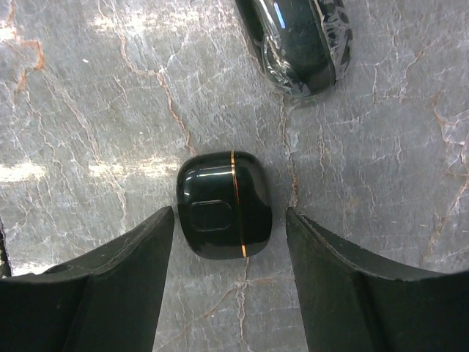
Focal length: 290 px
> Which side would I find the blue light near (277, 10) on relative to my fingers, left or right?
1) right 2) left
1)
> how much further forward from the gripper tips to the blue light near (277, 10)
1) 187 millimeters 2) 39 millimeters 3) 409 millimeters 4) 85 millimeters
2)
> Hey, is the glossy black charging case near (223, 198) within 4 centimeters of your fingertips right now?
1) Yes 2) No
1)
